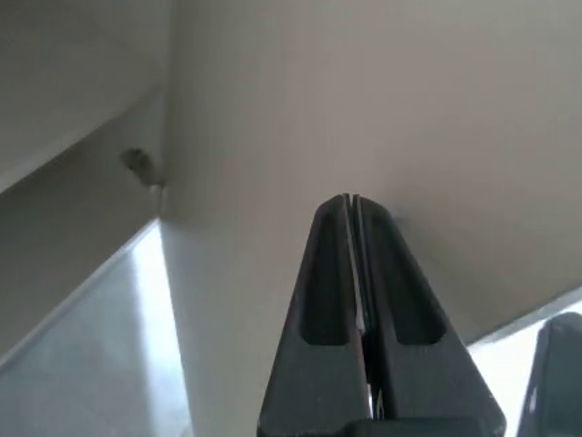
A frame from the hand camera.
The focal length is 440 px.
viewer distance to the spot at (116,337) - 0.736 meters
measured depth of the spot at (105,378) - 0.697 meters
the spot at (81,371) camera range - 0.693 meters
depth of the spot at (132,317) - 0.763 meters
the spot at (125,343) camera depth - 0.735 meters
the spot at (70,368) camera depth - 0.692 meters
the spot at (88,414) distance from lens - 0.661 meters
